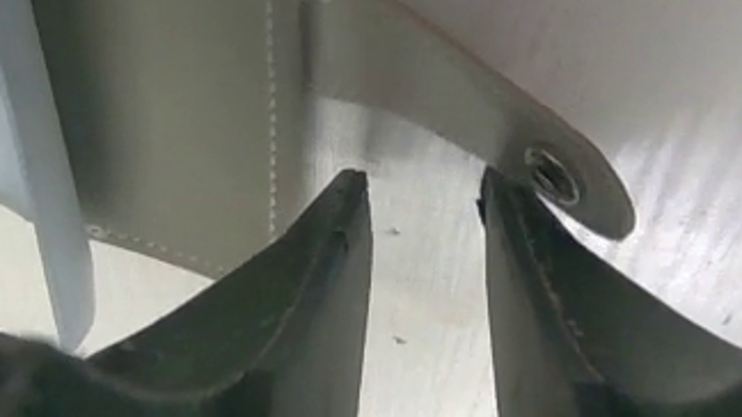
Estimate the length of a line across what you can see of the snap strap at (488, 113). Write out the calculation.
Real size ≈ 5.6 cm
Edges: (302, 20), (619, 179)
Apparent size = √((619 − 302)² + (179 − 20)²) = 355 px
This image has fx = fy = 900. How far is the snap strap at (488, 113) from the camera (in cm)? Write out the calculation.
Distance from the camera = focal length × real size ÷ apparent size = 900 × 5.6 ÷ 355 = 14.2 cm
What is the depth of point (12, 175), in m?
0.150
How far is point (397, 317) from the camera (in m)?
0.175
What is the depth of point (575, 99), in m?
0.141
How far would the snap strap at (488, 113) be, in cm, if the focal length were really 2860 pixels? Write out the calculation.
Distance from the camera = focal length × real size ÷ apparent size = 2860 × 5.6 ÷ 355 = 45.1 cm
